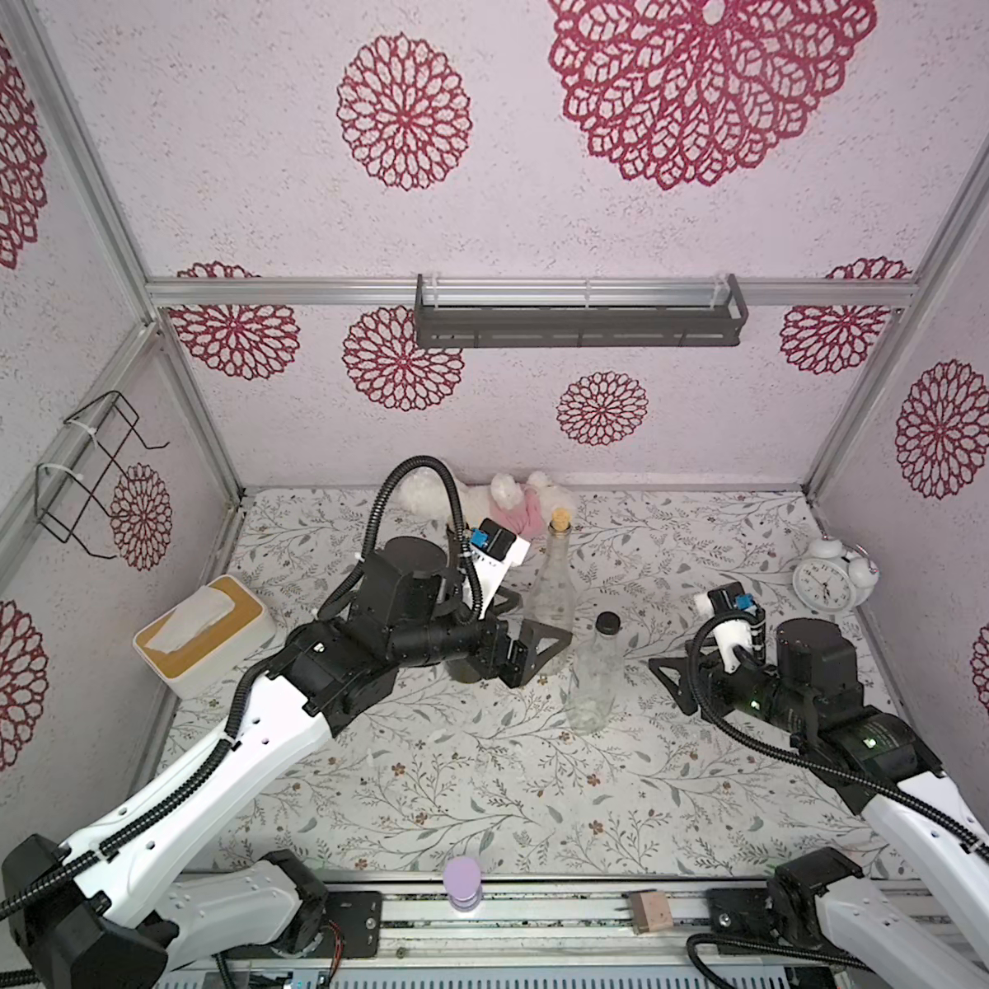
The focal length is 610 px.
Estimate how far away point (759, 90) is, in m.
0.763
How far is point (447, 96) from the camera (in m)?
0.765
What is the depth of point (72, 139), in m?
0.772
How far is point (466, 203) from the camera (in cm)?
86.1
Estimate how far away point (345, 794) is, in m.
0.860
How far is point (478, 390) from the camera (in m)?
1.108
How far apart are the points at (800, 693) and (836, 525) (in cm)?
78.8
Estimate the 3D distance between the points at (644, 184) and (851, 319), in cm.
43.0
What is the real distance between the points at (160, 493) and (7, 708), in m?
0.426
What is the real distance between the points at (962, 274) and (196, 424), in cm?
125.6
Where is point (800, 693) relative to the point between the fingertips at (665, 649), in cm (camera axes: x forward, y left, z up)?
-18.3, -7.8, -1.2
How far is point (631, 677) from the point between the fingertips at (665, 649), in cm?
22.4
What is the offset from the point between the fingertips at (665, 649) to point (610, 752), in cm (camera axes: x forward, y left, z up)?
13.7, 4.3, -17.5
